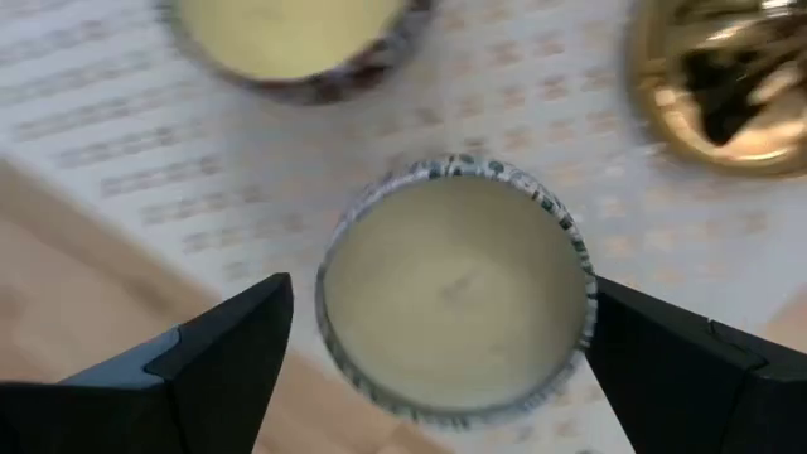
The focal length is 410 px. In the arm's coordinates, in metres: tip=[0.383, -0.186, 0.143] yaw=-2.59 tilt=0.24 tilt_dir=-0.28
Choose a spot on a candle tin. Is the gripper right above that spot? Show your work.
Candle tin: pixel (450, 300)
Spot straight below the gripper: (440, 298)
Error right in the picture ≈ 0.003 m
Error up in the picture ≈ 0.006 m
Picture right, in the arm's axes = (cos(yaw), sin(yaw)) = (cos(-2.59), sin(-2.59)) = (-0.852, -0.524)
Picture up, in the arm's axes = (-sin(yaw), cos(yaw)) = (0.524, -0.852)
Move = error right * picture right + error up * picture up = 0.003 * (-0.852, -0.524) + 0.006 * (0.524, -0.852) = (0.001, -0.007) m
Target = tip + move = (0.383, -0.186) + (0.001, -0.007) = (0.384, -0.193) m
Length of the move = sqrt(0.001^2 + (-0.007)^2) = 0.007 m
Lined up (within 0.02 m)? 0.007 < 0.02, so yes
